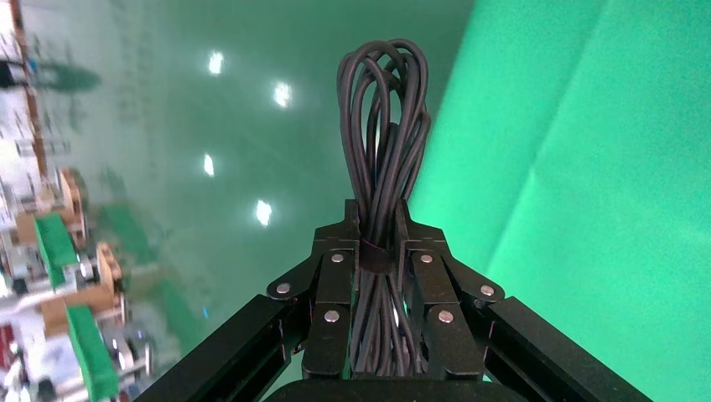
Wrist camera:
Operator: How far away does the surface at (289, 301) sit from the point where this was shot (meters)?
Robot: approximately 0.104 metres
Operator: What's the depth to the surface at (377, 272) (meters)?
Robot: approximately 0.158 metres
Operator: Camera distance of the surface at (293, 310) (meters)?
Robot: approximately 0.106 metres
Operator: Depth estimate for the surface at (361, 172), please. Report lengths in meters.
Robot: approximately 0.157 metres
